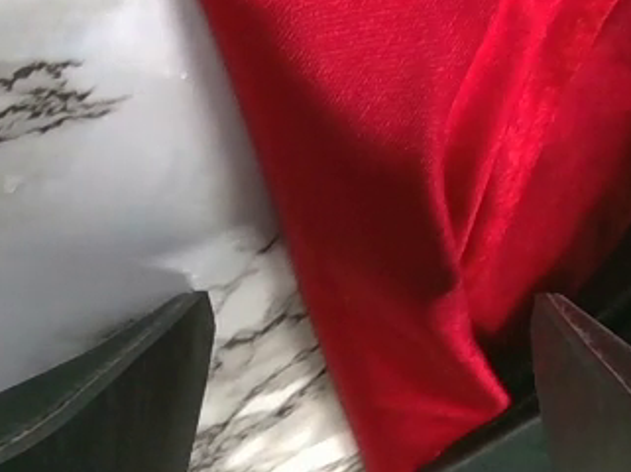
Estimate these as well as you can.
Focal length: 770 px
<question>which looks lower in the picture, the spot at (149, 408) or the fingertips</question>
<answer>The spot at (149, 408).</answer>
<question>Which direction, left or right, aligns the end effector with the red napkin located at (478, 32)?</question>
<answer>right</answer>
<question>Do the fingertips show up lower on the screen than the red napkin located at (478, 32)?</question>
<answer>Yes.</answer>
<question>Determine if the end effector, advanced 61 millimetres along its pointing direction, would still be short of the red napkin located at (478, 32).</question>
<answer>No.</answer>
